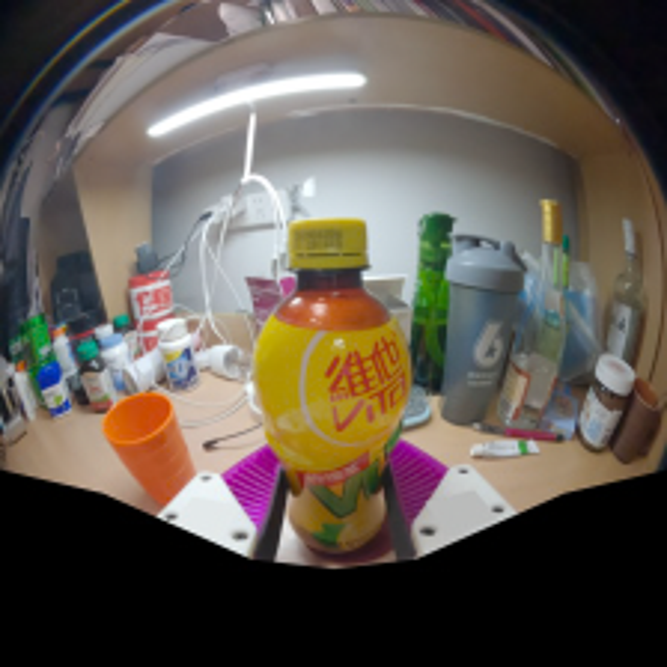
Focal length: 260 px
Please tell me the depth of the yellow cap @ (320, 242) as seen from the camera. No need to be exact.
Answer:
0.08 meters from the camera.
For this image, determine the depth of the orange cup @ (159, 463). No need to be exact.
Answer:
Roughly 0.15 meters from the viewpoint.
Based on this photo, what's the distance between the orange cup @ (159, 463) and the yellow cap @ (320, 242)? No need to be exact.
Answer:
I get 0.20 meters.
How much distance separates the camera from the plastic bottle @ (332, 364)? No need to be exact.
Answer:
I'd estimate 0.08 meters.
